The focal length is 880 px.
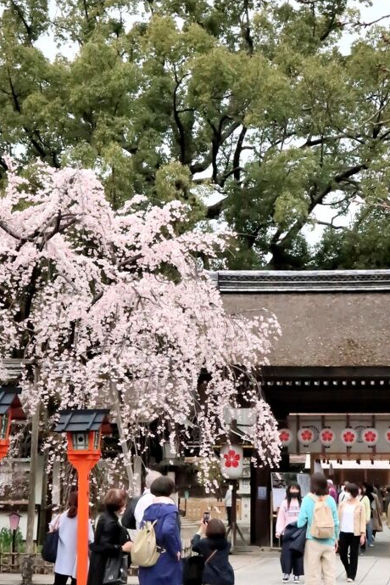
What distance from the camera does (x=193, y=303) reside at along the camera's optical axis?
634 inches

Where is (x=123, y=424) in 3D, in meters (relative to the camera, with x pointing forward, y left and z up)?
(16.00, 1.30, -2.40)

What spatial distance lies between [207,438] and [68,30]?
52.5 ft

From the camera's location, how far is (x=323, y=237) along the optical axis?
2913 centimetres

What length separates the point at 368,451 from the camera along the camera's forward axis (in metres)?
20.0

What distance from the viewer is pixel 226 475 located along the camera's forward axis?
19.3m

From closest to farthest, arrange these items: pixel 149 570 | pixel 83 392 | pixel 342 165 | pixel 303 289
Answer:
pixel 149 570 → pixel 83 392 → pixel 303 289 → pixel 342 165

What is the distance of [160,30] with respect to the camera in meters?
26.0

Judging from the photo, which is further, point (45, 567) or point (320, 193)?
point (320, 193)

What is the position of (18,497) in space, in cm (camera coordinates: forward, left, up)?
(1847, 370, -429)

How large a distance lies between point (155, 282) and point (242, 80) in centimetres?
1212

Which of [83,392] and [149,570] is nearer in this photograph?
[149,570]

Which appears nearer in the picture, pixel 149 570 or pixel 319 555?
pixel 149 570

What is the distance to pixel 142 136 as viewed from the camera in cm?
2730

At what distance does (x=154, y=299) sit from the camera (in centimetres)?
1471

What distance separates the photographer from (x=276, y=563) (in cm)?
1761

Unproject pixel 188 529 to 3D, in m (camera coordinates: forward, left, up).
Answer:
(24.25, 0.18, -6.53)

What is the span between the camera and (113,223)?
1537cm

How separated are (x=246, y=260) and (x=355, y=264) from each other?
353 centimetres

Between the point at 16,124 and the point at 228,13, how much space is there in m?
8.71

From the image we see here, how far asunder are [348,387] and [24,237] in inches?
372

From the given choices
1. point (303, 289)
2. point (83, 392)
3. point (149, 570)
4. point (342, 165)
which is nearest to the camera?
point (149, 570)

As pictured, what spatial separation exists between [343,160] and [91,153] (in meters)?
8.79
